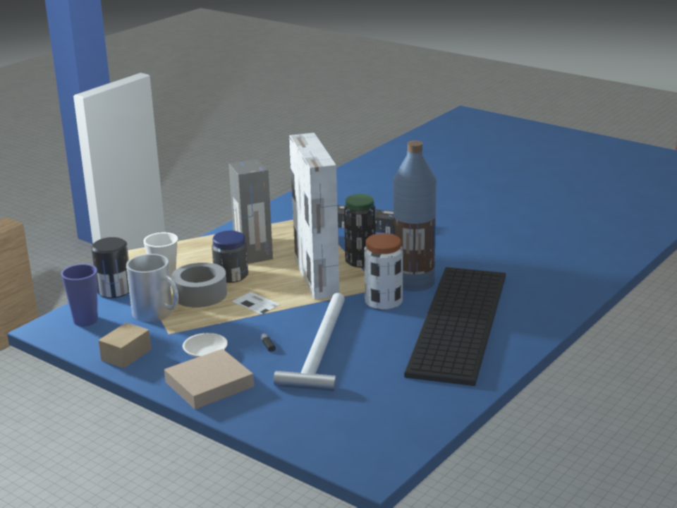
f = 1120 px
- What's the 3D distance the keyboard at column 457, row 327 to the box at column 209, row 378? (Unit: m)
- 0.49 m
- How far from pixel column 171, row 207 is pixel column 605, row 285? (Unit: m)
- 3.05 m
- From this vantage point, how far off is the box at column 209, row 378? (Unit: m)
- 1.99 m
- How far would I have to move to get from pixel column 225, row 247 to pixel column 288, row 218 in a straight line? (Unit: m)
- 0.36 m
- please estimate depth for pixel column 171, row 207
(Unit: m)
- 5.08 m
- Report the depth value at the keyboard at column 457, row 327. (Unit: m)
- 2.16 m
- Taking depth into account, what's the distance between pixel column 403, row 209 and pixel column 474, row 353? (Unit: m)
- 0.35 m
